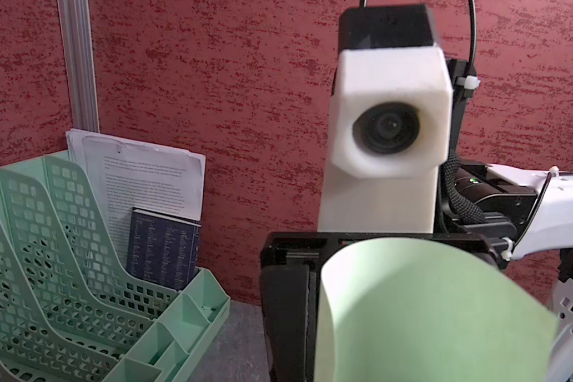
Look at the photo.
Drag the dark blue booklet horizontally toward the nearest side edge of the frame. Which of its sides is at the front, left or right? Answer: left
To get the dark blue booklet out of the picture by the shortest sideways route, do I slide it left or right? Answer: left
